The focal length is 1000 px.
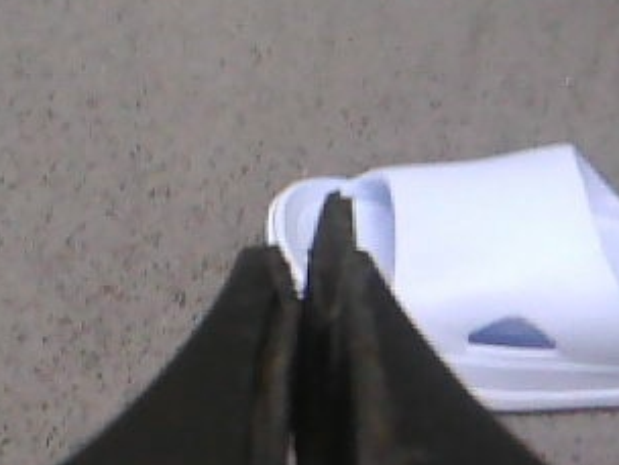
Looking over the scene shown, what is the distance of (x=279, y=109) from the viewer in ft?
1.642

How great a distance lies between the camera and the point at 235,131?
0.483 meters

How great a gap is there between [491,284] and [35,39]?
0.293 meters

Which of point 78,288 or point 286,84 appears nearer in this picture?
point 78,288

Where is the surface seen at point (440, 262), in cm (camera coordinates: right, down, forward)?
(4.8, 1.1, 37.0)

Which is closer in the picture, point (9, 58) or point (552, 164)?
point (552, 164)

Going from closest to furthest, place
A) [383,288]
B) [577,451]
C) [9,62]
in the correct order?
[383,288], [577,451], [9,62]

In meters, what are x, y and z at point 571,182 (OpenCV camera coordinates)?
(0.099, -0.019, 0.379)

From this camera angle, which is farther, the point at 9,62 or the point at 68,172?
the point at 9,62

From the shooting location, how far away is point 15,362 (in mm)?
372

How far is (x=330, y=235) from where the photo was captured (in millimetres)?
123

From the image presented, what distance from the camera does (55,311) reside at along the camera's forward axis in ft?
1.283

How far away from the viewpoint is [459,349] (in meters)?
0.364

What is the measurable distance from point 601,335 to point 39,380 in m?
0.198

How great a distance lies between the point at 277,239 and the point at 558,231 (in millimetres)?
106

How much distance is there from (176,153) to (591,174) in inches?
7.36

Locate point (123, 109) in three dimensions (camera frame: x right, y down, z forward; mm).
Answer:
(-92, -60, 488)

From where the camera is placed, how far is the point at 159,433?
0.080 meters

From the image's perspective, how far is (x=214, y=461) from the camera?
0.246ft

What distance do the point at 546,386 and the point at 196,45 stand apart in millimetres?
271

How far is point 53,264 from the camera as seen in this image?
0.408 m

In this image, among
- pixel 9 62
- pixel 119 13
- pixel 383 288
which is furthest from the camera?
pixel 119 13

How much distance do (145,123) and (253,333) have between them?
0.392m
